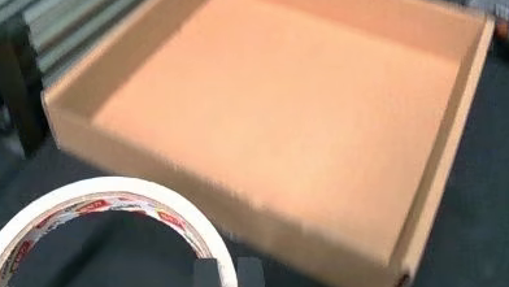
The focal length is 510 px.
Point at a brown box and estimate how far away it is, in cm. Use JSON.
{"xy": [288, 91], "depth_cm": 32.8}
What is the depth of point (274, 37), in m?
0.37
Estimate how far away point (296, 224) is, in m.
0.22
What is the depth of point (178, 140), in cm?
30.0
